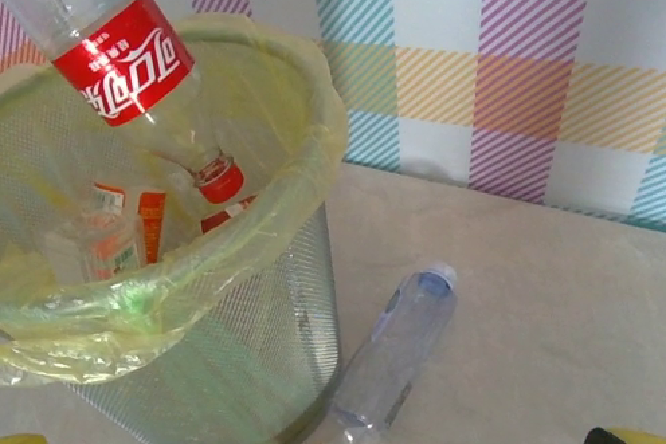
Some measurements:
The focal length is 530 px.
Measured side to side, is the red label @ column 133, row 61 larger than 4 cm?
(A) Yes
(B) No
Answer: (A)
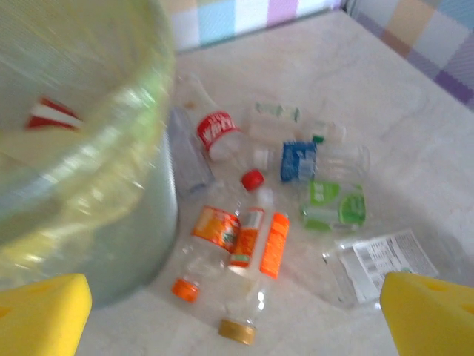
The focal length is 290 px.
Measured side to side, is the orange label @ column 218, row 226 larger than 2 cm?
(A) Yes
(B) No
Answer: (A)
